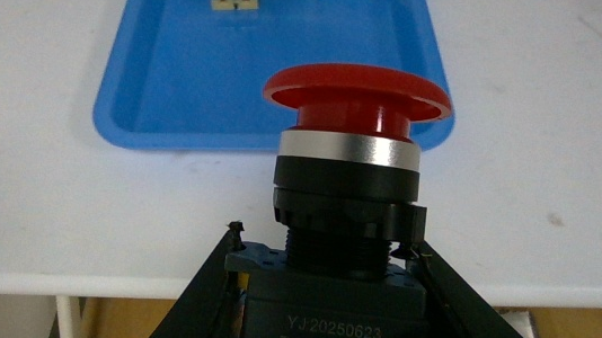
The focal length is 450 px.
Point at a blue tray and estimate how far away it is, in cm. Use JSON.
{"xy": [161, 87], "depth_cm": 37.2}
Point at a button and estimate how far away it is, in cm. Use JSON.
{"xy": [352, 143], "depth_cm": 7.9}
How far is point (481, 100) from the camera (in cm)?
36.8
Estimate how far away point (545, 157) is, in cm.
33.8
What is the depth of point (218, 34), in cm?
40.8
